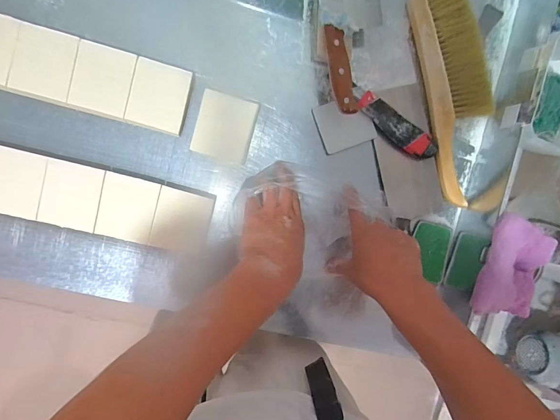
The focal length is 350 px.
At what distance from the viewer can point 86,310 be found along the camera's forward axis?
1.347m

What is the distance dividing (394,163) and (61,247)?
0.522 metres

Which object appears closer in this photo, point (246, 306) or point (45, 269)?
point (246, 306)

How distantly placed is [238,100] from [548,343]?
151.0 cm

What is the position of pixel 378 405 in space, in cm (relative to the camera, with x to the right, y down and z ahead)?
(47.0, 93.8, 166.7)

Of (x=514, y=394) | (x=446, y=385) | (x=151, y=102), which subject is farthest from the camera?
(x=151, y=102)

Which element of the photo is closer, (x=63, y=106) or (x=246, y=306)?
(x=246, y=306)

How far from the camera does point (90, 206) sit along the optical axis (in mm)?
504

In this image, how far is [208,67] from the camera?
0.531 metres

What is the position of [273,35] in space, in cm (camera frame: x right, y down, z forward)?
(-0.9, -26.0, 53.1)

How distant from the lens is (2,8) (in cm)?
49.6

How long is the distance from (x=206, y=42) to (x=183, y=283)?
36.5 centimetres

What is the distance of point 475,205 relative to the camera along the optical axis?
567 mm

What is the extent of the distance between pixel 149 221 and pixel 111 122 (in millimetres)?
153

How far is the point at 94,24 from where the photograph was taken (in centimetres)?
51.1

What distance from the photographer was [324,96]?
0.544 m

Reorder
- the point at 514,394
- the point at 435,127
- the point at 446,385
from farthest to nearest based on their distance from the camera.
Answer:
the point at 435,127 → the point at 446,385 → the point at 514,394

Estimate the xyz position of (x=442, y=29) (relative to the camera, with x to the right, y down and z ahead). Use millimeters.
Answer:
(249, -276, 539)

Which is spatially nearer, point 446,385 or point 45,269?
point 446,385

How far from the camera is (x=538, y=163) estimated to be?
1.572 m

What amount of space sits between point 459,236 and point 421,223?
0.258 feet

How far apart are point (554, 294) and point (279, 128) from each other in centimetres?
178.4

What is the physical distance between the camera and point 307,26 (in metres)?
0.536
